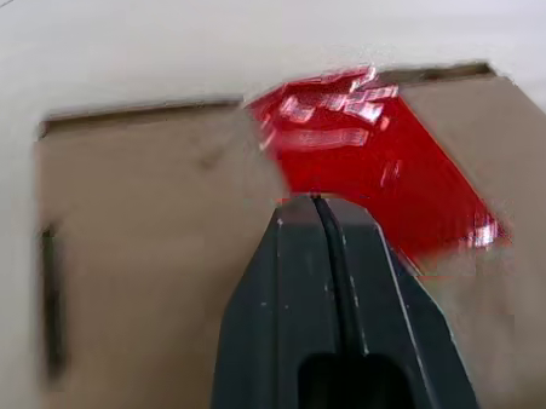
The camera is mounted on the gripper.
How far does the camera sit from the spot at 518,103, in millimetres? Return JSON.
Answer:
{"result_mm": 146}
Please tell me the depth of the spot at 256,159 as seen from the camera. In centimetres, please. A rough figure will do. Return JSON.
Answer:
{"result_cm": 12}
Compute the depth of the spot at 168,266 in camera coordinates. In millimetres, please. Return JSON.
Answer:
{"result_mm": 95}
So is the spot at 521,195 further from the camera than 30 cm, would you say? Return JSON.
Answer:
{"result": false}
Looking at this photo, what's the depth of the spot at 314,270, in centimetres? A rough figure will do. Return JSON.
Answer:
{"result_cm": 7}
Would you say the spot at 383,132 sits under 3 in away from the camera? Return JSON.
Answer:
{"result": false}
